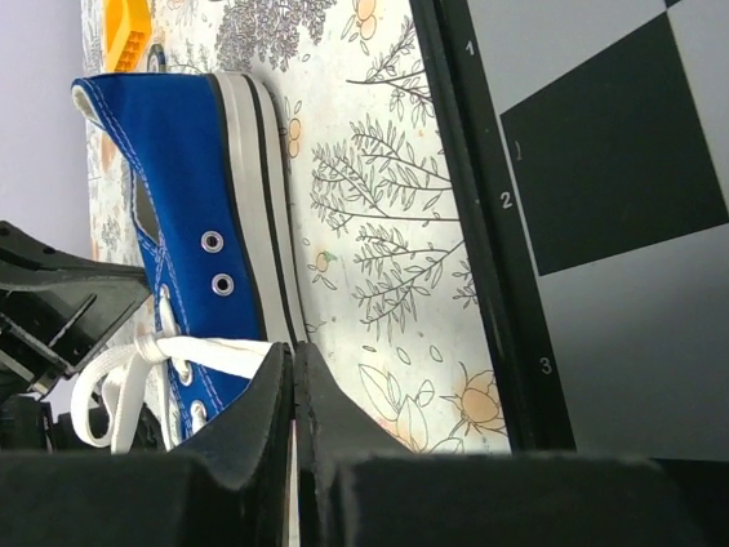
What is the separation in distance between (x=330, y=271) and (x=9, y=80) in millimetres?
675

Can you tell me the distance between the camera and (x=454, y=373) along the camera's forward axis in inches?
6.62

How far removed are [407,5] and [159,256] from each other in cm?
13.0

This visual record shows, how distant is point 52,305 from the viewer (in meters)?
0.324

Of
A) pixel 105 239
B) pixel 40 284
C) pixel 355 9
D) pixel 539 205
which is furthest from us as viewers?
pixel 105 239

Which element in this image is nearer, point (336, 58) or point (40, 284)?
point (336, 58)

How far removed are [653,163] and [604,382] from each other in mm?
40

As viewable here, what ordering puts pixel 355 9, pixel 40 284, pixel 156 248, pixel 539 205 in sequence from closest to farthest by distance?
pixel 539 205, pixel 355 9, pixel 156 248, pixel 40 284

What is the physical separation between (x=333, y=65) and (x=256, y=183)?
55 mm

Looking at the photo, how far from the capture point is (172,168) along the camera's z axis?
0.699 feet

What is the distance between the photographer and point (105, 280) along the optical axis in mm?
311

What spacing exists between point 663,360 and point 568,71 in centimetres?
5.5

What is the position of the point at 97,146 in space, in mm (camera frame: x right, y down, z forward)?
(-301, -144, 599)

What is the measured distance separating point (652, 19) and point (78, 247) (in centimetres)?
79.3

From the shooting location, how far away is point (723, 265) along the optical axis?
0.297 ft

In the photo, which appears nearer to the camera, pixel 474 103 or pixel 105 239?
pixel 474 103

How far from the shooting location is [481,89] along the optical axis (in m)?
0.126

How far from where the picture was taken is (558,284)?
114mm

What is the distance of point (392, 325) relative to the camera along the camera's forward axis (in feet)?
0.624

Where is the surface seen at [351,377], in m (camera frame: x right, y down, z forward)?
(-0.005, 0.039, 0.212)

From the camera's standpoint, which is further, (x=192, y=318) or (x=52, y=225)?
(x=52, y=225)

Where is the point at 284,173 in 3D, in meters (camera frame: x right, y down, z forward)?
(-0.036, -0.044, 0.244)

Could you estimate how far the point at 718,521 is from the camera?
0.093 m
